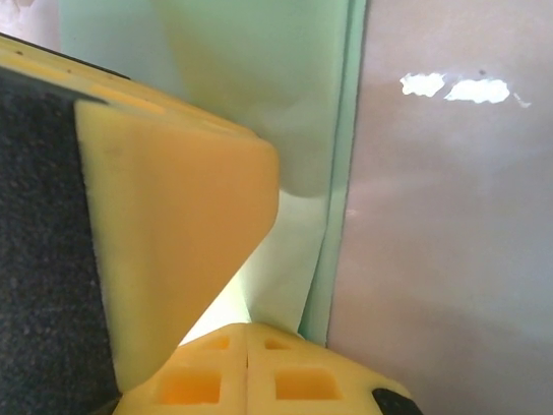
the paper plane at [258, 57] depth value (millimeters):
77
pre-approach TCP alignment for the paper plane at [258, 57] (millimeters; count left and up as positive):
[-1, +63]
